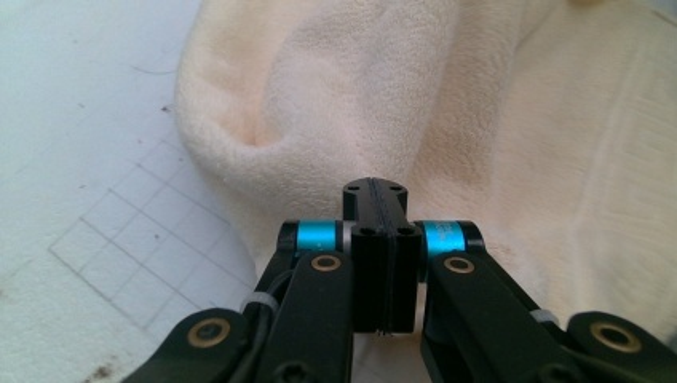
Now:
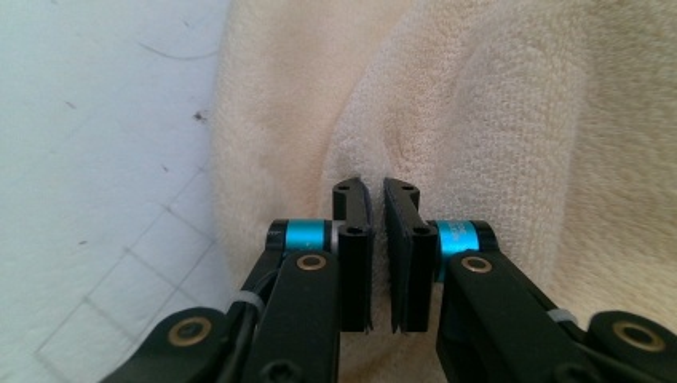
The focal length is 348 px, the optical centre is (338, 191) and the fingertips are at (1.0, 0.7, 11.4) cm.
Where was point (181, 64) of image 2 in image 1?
[156, 77]
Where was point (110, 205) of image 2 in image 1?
[102, 164]
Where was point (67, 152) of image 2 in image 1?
[76, 134]
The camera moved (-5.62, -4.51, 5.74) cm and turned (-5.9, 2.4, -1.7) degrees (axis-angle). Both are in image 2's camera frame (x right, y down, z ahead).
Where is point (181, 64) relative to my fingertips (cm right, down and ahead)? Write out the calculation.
Same point in image 1: (156, 77)
Lens distortion: small
Without the rotation = (156, 77) rotated by (5.9, -2.4, 1.7) degrees = (133, 26)
Disparity in x = 133 - 181 = -48 px
Pixels from centre = 133 - 338 = -205 px
Depth = (focal length · move right - pixels from centre · move ahead) / disparity = (348 · (-5.62) - (-205) · 5.74) / (-48) = (-1955.76 - (-1176.7)) / (-48) = -779.06 / (-48) = 16.2 cm
Right of the camera = (x - centre x) · depth / focal length = (181 - 338) · 16.2 / 348 = -7.3 cm
Down from the camera = (y - centre y) · depth / focal length = (64 - 191) · 16.2 / 348 = -5.9 cm
From the fingertips = (right, down, depth) - fingertips = (-7.3, -5.9, 16.2) - (1.0, 0.7, 11.4) = (-8.3, -6.6, 4.8) cm
Between the fingers? no
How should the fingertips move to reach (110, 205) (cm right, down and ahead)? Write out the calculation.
Same point in image 1: (102, 164)
Lens distortion: small
Without the rotation = (102, 164) rotated by (5.9, -2.4, 1.7) degrees = (78, 119)
Disparity in y = 119 - 205 = -86 px
Pixels from centre = 119 - 191 = -72 px
Depth = (focal length · move down - pixels from centre · move ahead) / disparity = (348 · (-4.51) - (-72) · 5.74) / (-86) = (-1569.48 - (-413.28)) / (-86) = -1156.2 / (-86) = 13.4 cm
Right of the camera = (x - centre x) · depth / focal length = (110 - 338) · 13.4 / 348 = -8.8 cm
Down from the camera = (y - centre y) · depth / focal length = (205 - 191) · 13.4 / 348 = 0.5 cm
From the fingertips = (right, down, depth) - fingertips = (-8.8, 0.5, 13.4) - (1.0, 0.7, 11.4) = (-9.8, -0.2, 2.0) cm
Between the fingers? no
